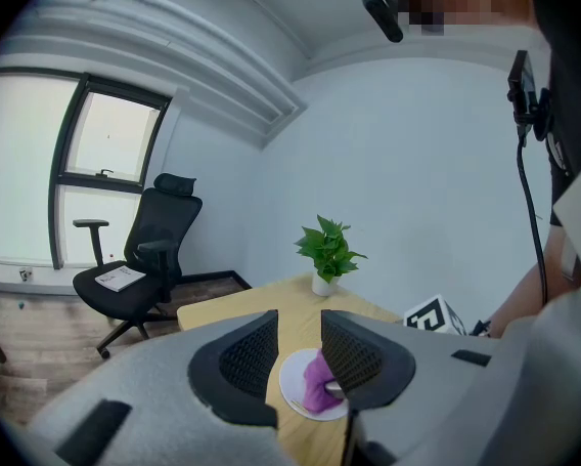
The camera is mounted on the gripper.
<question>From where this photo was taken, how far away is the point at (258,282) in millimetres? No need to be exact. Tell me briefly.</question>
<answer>Close to 1596 millimetres.</answer>
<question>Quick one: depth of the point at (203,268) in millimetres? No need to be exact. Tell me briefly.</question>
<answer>1565 millimetres from the camera.</answer>
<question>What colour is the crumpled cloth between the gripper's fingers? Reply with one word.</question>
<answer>Purple</answer>
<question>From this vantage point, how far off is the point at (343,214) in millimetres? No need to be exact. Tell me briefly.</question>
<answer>Somewhere near 1028 millimetres.</answer>
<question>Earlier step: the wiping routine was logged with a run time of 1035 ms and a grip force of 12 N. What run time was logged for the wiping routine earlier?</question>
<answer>The logged run time was 1035 ms.</answer>
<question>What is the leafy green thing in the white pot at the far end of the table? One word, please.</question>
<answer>Plant</answer>
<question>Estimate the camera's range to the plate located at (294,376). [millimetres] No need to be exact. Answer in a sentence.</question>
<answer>That's 224 millimetres.</answer>
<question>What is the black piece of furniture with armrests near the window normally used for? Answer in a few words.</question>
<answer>Sitting on</answer>
